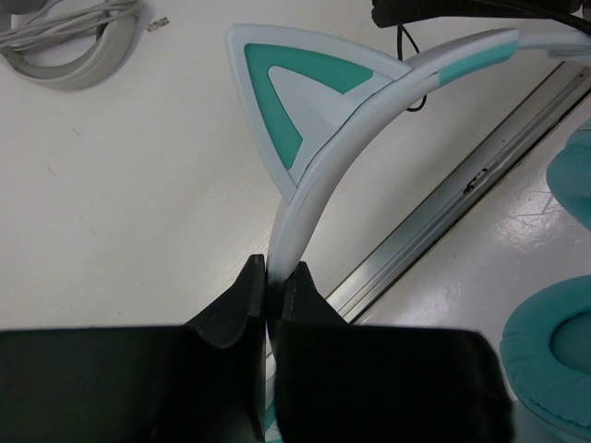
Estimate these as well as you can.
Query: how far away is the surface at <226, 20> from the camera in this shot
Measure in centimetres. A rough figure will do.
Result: Close to 43 centimetres.
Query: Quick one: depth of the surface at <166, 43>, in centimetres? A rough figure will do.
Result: Roughly 45 centimetres.
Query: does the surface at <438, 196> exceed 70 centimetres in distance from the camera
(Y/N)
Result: N.
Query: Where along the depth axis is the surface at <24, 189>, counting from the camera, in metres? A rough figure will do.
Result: Depth: 0.49 metres.
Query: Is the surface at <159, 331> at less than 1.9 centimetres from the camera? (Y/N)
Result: N.
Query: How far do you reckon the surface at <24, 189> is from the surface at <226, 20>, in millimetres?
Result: Just about 351 millimetres.
